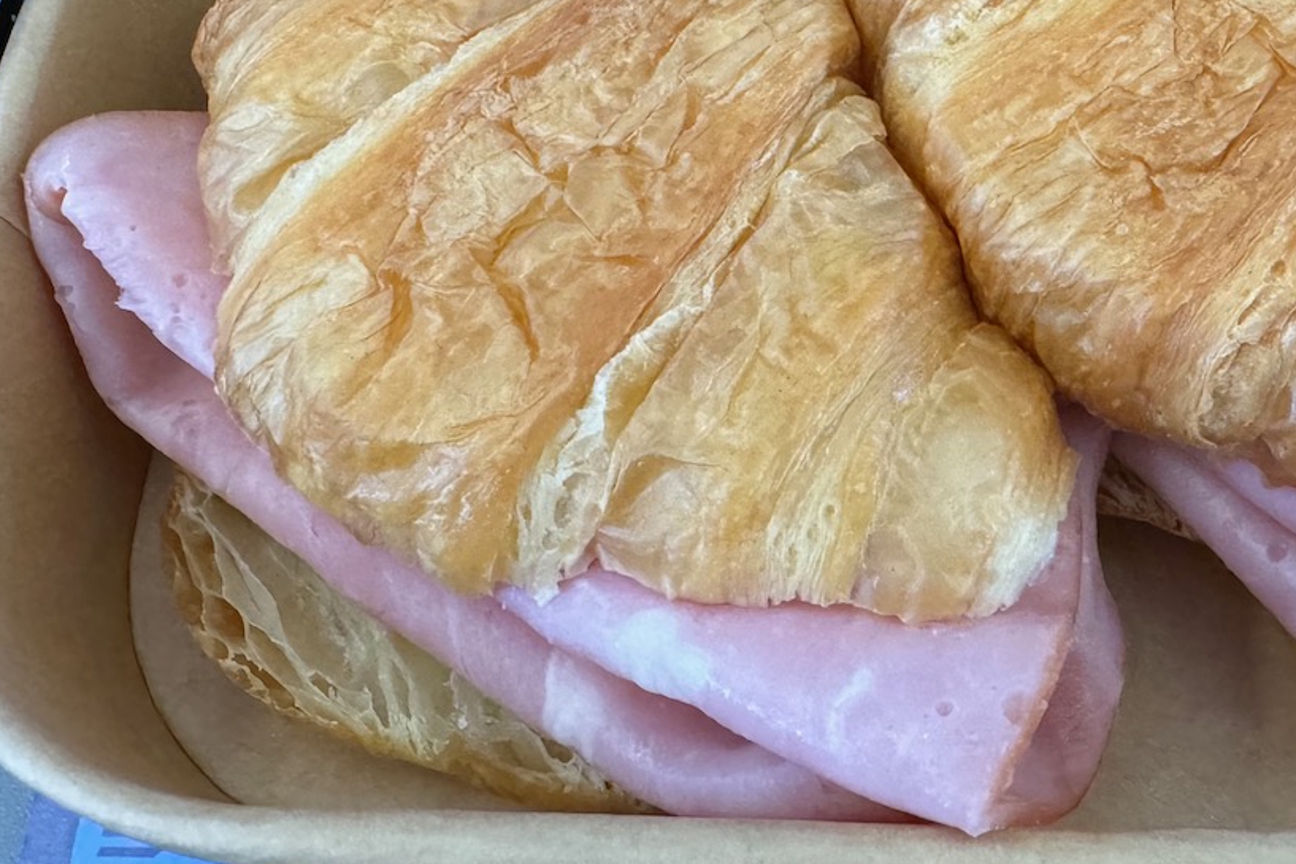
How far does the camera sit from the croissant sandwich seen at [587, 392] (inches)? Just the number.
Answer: 6.0
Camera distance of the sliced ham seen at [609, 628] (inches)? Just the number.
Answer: 6.1
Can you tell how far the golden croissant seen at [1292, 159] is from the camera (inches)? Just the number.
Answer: 6.2
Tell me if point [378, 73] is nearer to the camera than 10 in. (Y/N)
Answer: Y
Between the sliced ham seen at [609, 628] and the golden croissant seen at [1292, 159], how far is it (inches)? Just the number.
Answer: 2.6
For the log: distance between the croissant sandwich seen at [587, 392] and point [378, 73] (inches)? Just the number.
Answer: 1.4
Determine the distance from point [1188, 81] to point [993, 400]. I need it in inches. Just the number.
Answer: 1.2
